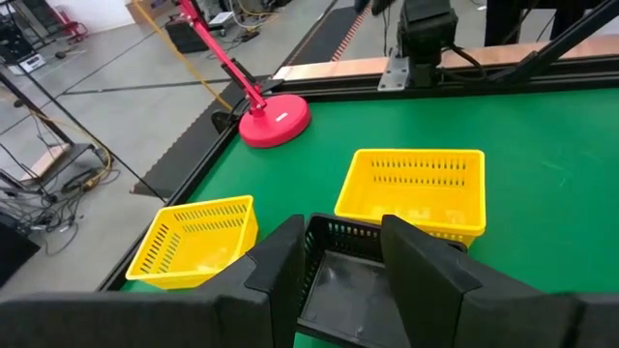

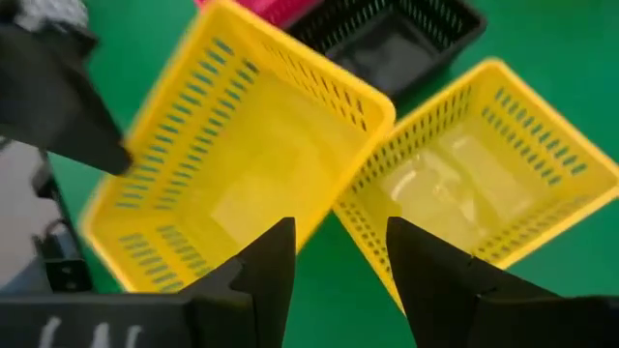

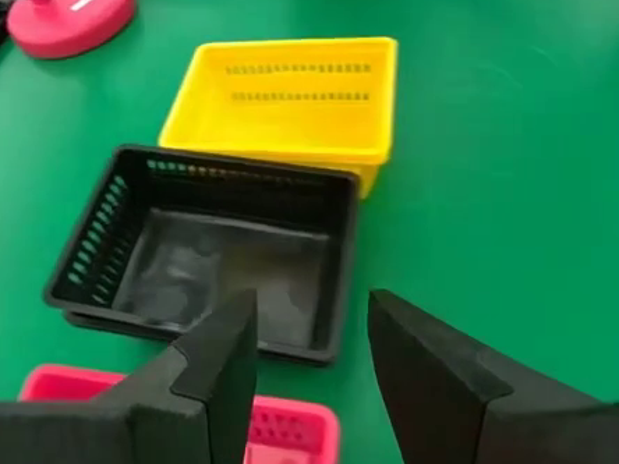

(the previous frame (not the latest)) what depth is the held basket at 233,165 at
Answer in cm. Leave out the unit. 20.6
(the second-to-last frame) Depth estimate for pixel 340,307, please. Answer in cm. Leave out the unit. 26.0
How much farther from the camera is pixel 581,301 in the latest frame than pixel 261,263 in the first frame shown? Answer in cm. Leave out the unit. 21.2
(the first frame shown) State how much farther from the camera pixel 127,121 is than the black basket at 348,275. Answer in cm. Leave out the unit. 273.2
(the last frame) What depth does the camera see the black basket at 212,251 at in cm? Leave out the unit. 31.6
